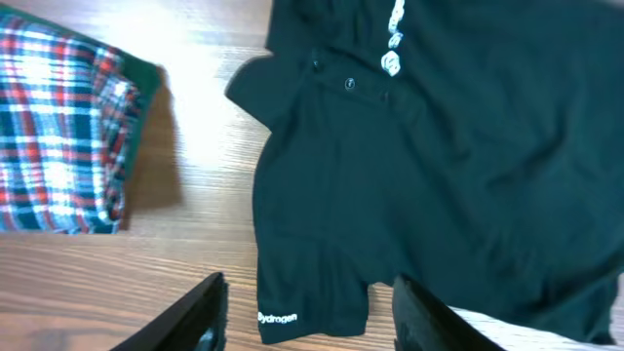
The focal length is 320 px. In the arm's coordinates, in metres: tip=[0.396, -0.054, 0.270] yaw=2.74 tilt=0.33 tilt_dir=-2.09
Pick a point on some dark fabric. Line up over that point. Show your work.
Dark fabric: pixel (441, 171)
Where the gripper would land: (302, 173)
Offset right in the image ≈ 0.167 m
Offset up in the image ≈ 0.004 m
Image right, in the arm's axes = (cos(yaw), sin(yaw)) = (cos(2.74), sin(2.74)) = (-0.920, 0.391)
Image up, in the arm's axes = (-sin(yaw), cos(yaw)) = (-0.391, -0.920)
Move = offset right × image right + offset up × image up = 0.167 × (-0.920, 0.391) + 0.004 × (-0.391, -0.920) = (-0.155, 0.062) m
New position = tip + move = (0.396, -0.054) + (-0.155, 0.062) = (0.241, 0.008) m
Length of the move = √((-0.155)² + 0.062²) = 0.167 m
Lined up to begin with (within 0.02 m)? 0.167 ≥ 0.02, so no
